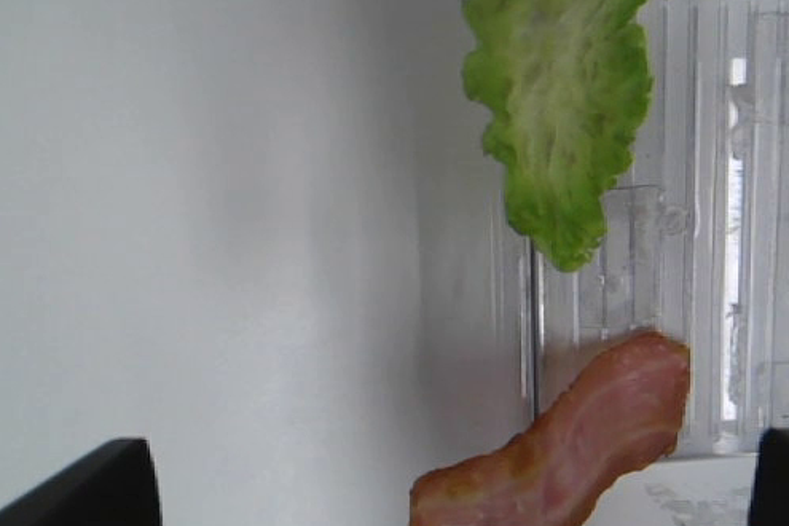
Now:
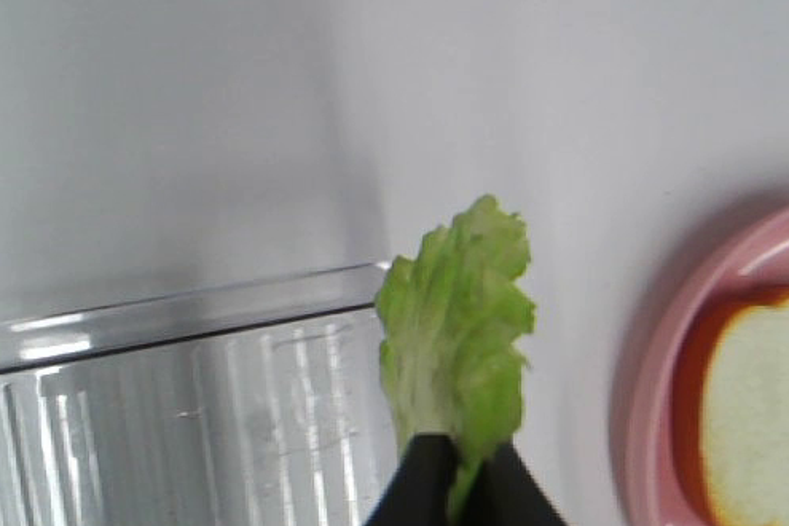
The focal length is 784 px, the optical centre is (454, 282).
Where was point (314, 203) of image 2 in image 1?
out of view
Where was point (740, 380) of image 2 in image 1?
out of view
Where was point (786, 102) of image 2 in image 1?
out of view
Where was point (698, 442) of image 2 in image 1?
out of view
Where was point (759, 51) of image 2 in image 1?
out of view
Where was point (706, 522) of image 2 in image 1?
out of view
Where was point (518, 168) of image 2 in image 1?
out of view
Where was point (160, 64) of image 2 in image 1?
out of view
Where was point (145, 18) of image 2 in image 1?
out of view
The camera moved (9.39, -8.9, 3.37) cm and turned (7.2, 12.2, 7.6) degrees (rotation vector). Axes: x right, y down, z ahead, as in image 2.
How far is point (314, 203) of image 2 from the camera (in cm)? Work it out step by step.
Match in image 1: out of view, so can't triangulate
Depth by eye ≈ 27.2 cm
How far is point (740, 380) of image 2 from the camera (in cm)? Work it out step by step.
Match in image 1: out of view, so can't triangulate
Depth by eye ≈ 30.6 cm
